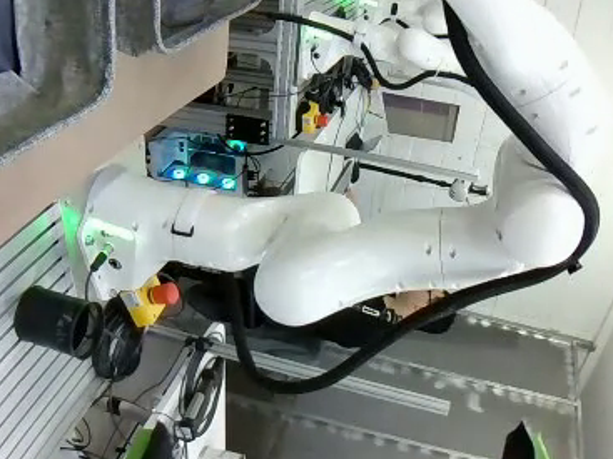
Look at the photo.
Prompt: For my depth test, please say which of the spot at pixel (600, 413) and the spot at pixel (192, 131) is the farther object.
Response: The spot at pixel (600, 413) sits farther back.

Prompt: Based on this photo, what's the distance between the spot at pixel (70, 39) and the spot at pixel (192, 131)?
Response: Roughly 1.74 m in a straight line.

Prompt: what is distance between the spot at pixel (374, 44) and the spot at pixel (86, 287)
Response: I'd say 1.27 m.

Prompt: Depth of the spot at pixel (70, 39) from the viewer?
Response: It's 0.47 m away.

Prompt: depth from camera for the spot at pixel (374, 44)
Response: Depth: 1.82 m.

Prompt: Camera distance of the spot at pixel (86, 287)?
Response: The camera is 0.88 m from the spot at pixel (86, 287).

